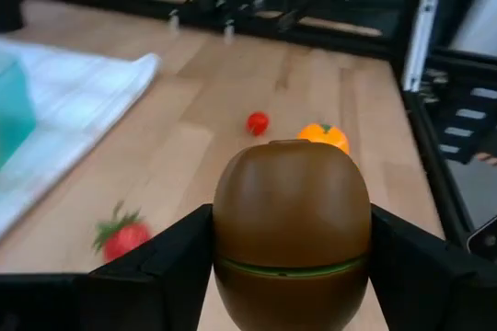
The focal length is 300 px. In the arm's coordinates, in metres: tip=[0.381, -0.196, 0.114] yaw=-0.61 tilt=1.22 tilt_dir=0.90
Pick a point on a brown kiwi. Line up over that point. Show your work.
Brown kiwi: pixel (293, 231)
Where the gripper would land: (287, 220)
Error right in the picture ≈ -0.005 m, after correcting for the viewing angle (in raw pixels, the point is right of the landing spot)
Error up in the picture ≈ -0.023 m
Picture right, in the arm's axes = (cos(yaw), sin(yaw)) = (cos(-0.61), sin(-0.61)) = (0.820, -0.573)
Picture up, in the arm's axes = (-sin(yaw), cos(yaw)) = (0.573, 0.820)
Move = error right · picture right + error up · picture up = -0.005 · (0.820, -0.573) + (-0.023) · (0.573, 0.820) = (-0.017, -0.016) m
Target = tip + move = (0.381, -0.196) + (-0.017, -0.016) = (0.364, -0.212) m
Distance to move = √((-0.017)² + (-0.016)²) = 0.023 m
Lined up before the move (within 0.02 m)? 0.023 ≥ 0.02, so no
